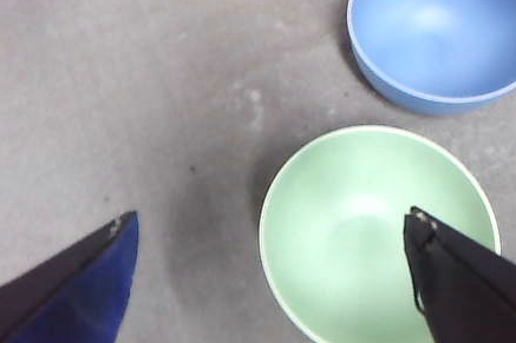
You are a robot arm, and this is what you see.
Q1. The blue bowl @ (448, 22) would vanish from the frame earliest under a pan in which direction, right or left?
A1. left

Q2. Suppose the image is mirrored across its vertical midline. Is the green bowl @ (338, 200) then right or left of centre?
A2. left

